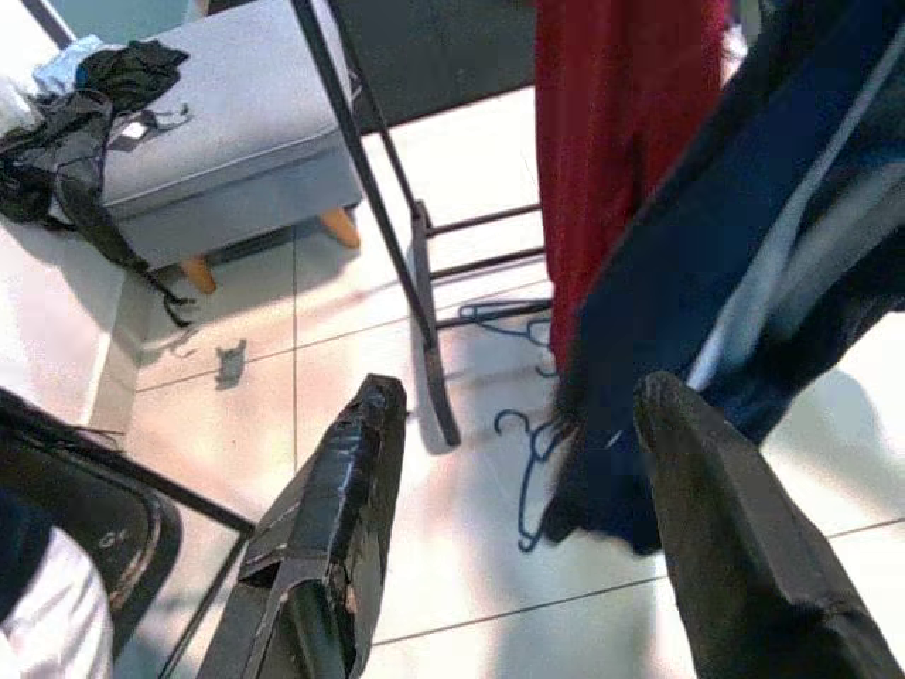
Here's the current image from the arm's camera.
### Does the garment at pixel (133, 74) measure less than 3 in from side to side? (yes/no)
No

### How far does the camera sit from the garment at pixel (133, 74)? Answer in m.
Looks like 1.012 m.

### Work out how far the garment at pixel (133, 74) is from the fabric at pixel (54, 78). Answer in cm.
Roughly 15.0 cm.

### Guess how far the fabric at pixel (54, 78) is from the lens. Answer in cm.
Roughly 102.7 cm.

